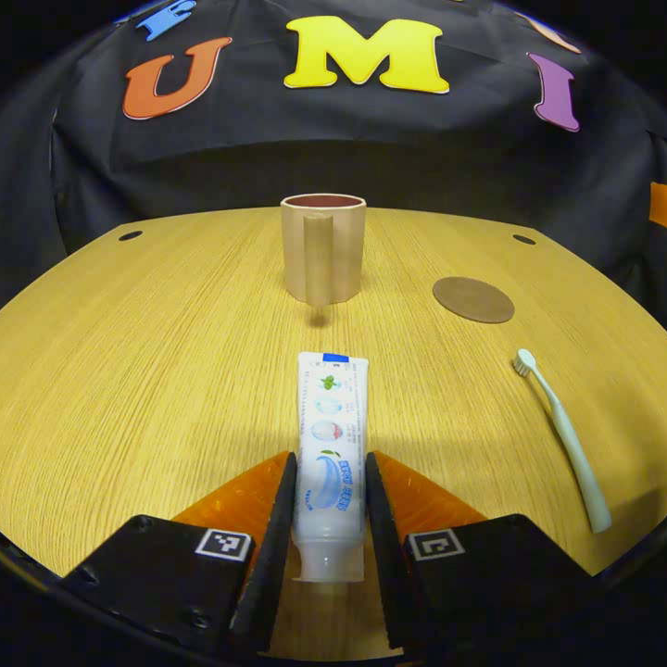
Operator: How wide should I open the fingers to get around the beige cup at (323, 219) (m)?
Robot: 0.067 metres
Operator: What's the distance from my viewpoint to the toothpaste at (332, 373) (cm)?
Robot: 14.9 centimetres
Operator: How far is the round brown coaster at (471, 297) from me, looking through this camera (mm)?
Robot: 283 millimetres
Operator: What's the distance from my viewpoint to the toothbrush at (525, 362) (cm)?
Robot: 19.0 centimetres
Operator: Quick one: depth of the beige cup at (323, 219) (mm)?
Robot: 192 millimetres
